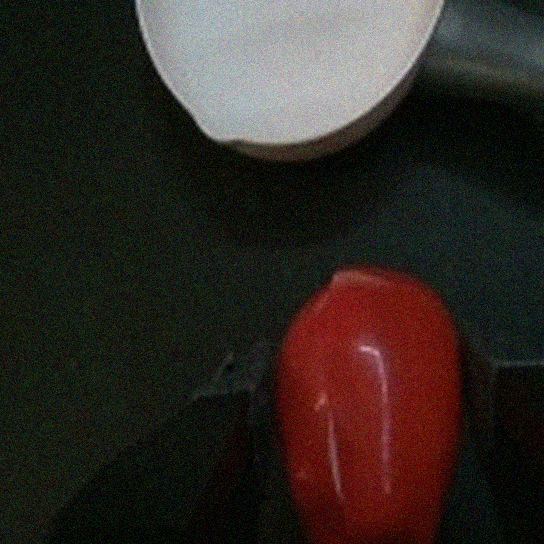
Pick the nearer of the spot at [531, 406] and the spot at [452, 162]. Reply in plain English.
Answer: The nearer one is the spot at [531, 406].
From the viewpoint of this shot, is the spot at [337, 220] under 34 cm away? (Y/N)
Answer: Y.
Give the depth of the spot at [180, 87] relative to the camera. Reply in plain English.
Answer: Its depth is about 20.5 cm.
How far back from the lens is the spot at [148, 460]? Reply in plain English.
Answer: It's about 9.4 cm away.
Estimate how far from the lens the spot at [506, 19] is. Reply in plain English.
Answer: 18.3 cm, roughly.
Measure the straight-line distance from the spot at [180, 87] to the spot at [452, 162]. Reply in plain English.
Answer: Roughly 10.0 cm in a straight line.
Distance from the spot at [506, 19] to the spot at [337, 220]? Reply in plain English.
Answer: The distance is about 7.8 cm.
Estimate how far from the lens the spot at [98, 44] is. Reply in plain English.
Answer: That's 24.9 cm.
